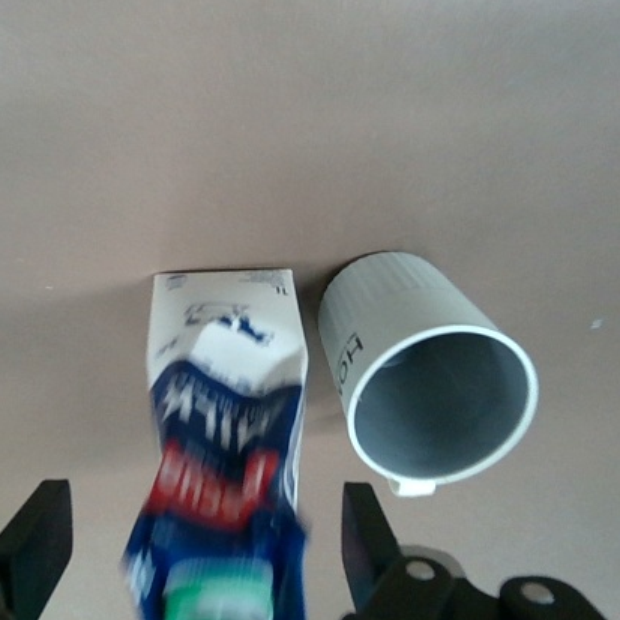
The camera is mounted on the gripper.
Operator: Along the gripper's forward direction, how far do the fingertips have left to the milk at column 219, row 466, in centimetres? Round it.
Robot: 1
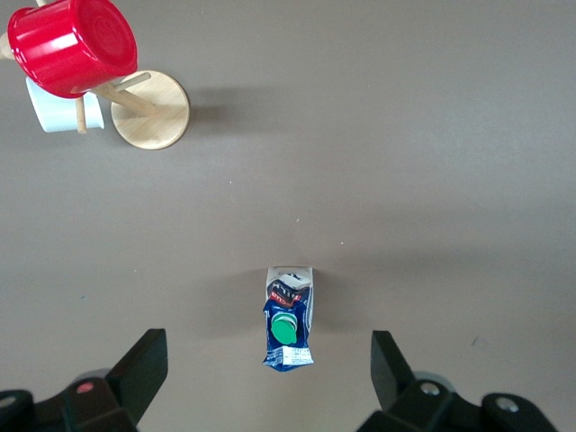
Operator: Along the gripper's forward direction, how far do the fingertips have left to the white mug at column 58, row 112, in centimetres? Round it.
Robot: 25
